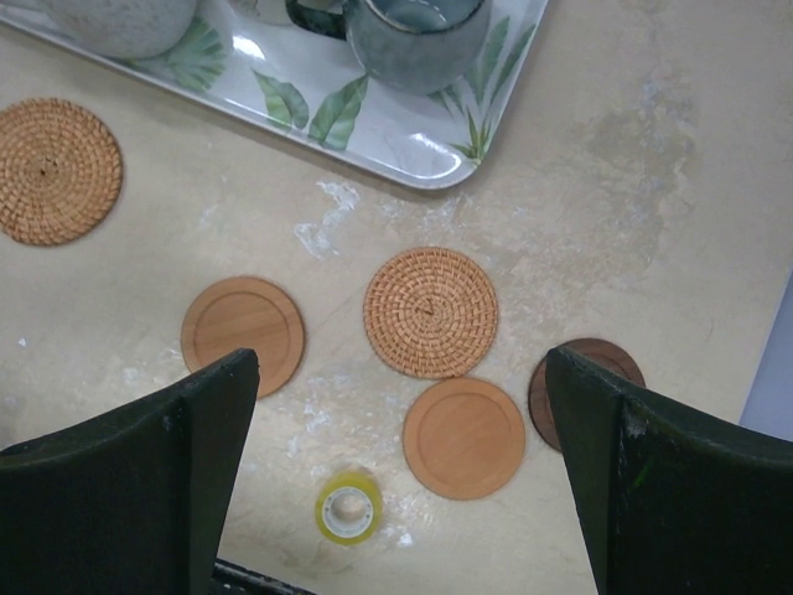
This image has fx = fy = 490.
fingertip approach offset of the woven coaster located at column 58, row 151 (m) = 0.23
tool tip to the tray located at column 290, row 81 along axis (m) = 0.27
sideways alignment to the tray (m; use signs: + is right) = -0.08
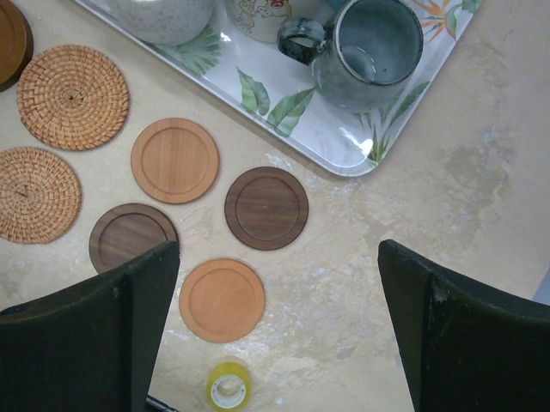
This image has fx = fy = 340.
fingertip approach offset of the light wooden coaster located at column 73, row 98 (m) = 0.22
tool tip to the dark wooden coaster located at column 266, row 201 along axis (m) = 0.15
sideways alignment to the light wooden coaster located at column 73, row 98 (m; count right as positive) = -0.21
